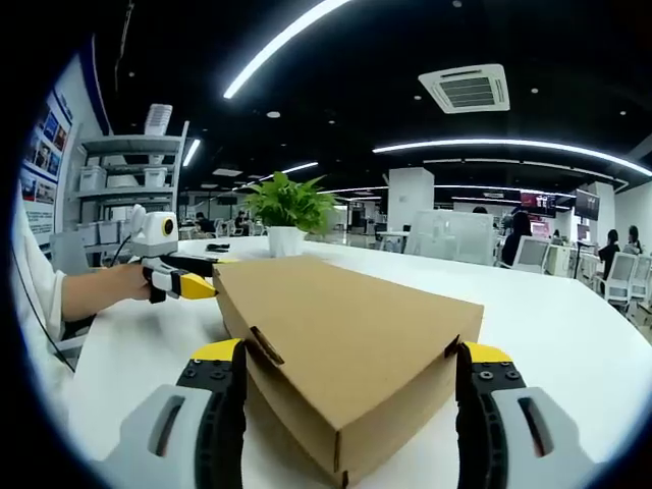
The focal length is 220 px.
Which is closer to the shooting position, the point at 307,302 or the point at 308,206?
the point at 307,302

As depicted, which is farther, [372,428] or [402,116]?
[402,116]

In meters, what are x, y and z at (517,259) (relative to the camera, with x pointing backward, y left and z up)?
(-1.654, -1.784, -0.115)

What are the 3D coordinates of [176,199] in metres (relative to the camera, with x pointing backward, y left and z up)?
(-1.635, 1.667, 0.492)

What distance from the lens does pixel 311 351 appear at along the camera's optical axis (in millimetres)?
96

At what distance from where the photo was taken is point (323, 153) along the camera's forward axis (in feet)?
14.908

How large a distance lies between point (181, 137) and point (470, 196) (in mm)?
6194

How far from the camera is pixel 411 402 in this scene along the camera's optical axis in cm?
8.0

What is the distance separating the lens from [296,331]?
0.379ft

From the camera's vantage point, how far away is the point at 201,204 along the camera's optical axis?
191.89 inches

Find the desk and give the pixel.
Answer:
(569, 325)

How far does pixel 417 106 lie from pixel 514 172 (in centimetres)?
370.1

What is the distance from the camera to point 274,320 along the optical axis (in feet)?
0.418

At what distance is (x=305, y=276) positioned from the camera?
9.12 inches

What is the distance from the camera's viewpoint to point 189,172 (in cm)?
439.2

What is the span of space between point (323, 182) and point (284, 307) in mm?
5546

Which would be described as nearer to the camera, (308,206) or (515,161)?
(308,206)

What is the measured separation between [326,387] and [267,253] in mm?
898
